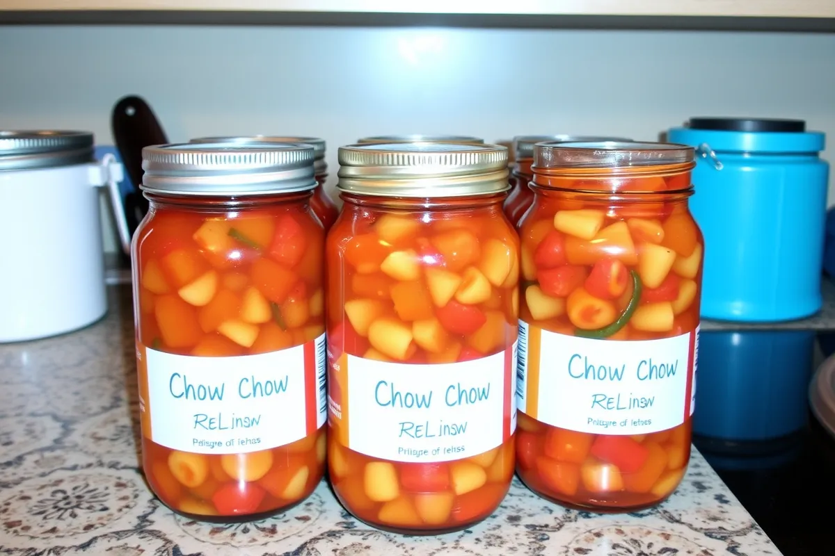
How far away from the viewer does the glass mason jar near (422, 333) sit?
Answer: About 50.2 centimeters.
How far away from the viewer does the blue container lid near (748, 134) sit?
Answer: About 74.8 centimeters.
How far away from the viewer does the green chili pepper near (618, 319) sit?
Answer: About 51.9 centimeters.
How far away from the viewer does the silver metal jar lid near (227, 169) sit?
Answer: About 49.3 centimeters.
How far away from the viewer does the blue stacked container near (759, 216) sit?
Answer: About 75.5 centimeters.
